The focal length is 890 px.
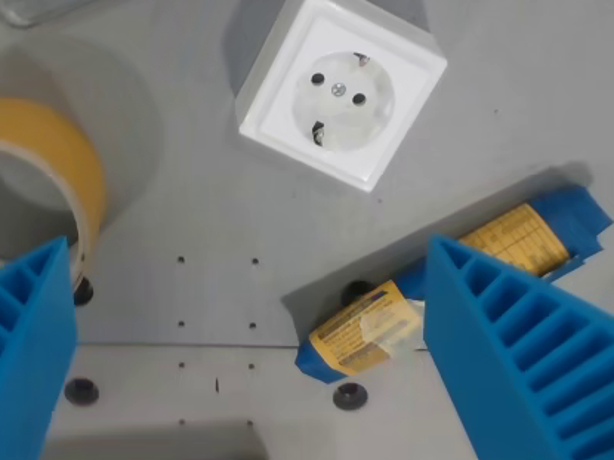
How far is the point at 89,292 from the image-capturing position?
434 millimetres

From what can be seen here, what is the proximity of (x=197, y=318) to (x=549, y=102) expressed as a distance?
194mm

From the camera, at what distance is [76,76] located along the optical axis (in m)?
0.388

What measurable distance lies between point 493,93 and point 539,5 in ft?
0.134

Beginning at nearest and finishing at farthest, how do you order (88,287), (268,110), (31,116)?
(268,110)
(31,116)
(88,287)

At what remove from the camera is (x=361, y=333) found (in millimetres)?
418

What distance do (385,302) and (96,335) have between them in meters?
0.146

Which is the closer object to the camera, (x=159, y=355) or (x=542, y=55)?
(x=542, y=55)

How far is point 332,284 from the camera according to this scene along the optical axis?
441 mm

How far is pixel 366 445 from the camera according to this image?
48.5 cm

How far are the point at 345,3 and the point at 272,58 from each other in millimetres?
35

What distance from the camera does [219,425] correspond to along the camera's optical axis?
0.473 m

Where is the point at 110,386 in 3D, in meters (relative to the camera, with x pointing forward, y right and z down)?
(0.458, -0.102, 0.082)

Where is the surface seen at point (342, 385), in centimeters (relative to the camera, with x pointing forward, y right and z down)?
(46.7, 1.9, 8.1)

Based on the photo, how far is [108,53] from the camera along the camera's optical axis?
385mm

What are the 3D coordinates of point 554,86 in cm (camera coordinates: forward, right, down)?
(40.5, 10.8, -6.3)

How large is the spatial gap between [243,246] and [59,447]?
0.156 m

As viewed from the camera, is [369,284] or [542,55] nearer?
[542,55]

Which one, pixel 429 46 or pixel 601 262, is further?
pixel 601 262

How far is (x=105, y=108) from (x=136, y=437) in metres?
0.183

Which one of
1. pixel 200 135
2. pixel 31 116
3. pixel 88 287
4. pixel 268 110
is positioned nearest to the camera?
pixel 268 110

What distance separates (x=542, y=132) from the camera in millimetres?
414

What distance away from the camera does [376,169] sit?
0.368 m
